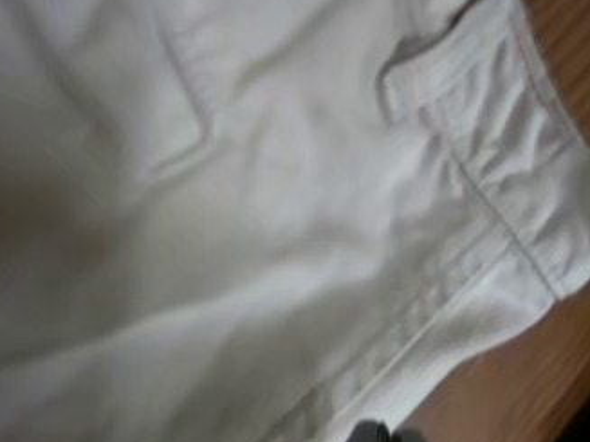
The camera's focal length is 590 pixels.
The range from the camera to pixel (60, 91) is 14.0 centimeters.
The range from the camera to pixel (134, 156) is 14.9 centimeters.
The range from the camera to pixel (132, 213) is 15.1 centimeters.
